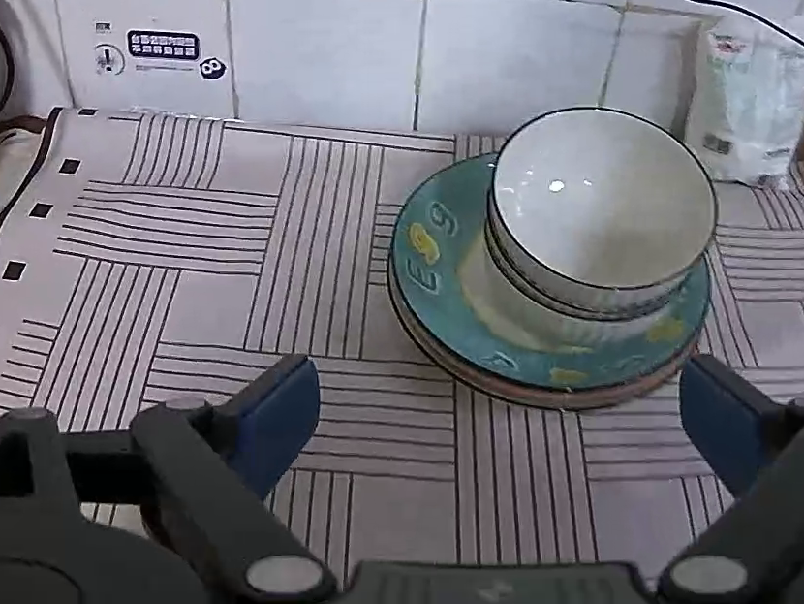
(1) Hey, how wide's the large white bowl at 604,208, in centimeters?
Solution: Approx. 11.9cm.
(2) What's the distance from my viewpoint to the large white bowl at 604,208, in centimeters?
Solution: Approx. 41.7cm.
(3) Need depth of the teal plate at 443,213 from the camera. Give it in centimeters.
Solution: Approx. 48.6cm.
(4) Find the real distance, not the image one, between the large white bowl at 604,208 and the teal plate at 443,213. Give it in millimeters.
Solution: Approx. 120mm.
